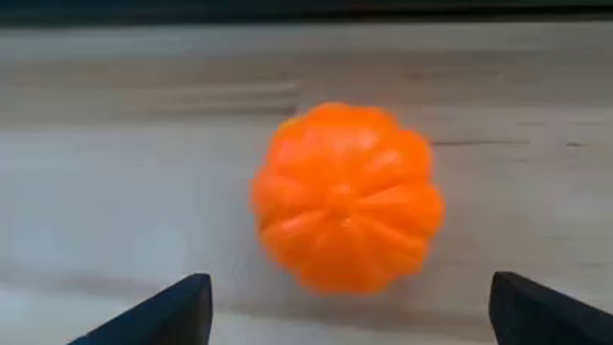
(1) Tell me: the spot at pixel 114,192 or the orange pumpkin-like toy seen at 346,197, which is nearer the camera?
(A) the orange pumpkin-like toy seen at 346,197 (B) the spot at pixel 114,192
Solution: A
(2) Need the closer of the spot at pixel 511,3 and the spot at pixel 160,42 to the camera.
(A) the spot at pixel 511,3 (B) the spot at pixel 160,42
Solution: A
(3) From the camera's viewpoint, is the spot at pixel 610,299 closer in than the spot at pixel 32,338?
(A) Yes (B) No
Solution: A
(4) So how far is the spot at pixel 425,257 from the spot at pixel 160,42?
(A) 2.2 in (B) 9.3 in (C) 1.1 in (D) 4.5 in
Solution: D
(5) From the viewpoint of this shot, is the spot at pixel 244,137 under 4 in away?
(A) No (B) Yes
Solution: A
